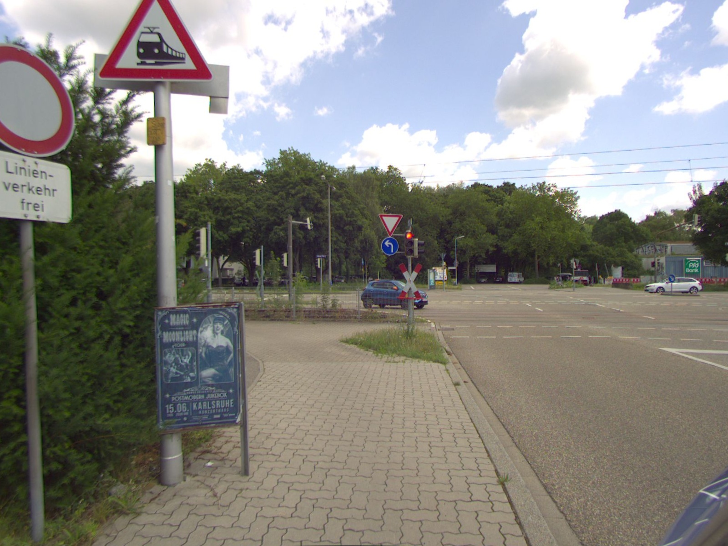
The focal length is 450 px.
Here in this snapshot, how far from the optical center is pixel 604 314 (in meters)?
18.7

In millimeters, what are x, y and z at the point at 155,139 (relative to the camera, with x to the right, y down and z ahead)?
(-1540, -950, 3272)

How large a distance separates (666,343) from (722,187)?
48.9 meters

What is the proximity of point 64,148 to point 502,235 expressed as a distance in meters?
82.2

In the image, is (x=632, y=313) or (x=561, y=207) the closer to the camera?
(x=632, y=313)

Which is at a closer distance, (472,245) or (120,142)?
(120,142)

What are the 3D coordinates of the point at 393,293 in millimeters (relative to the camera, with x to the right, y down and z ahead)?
(1512, 996, 23428)

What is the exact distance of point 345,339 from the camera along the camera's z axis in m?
11.2

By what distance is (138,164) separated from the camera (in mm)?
3737

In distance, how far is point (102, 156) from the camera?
10.6 feet

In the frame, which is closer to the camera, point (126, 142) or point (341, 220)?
point (126, 142)

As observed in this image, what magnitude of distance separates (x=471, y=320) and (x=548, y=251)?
69.1 meters

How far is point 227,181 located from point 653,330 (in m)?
54.9

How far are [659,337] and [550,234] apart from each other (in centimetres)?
6642

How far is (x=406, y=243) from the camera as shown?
7127cm

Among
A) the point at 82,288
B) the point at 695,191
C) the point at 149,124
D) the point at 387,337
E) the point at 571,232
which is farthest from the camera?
the point at 571,232

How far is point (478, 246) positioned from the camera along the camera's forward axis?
78628 mm

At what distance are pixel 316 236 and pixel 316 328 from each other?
39121 millimetres

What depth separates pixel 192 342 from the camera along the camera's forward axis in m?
10.5

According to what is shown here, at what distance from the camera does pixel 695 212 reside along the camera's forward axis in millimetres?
46867

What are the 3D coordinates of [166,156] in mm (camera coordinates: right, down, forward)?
(-1463, -832, 3289)

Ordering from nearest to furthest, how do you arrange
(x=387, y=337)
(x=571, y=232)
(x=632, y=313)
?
(x=387, y=337), (x=632, y=313), (x=571, y=232)

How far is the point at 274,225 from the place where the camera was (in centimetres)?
5263
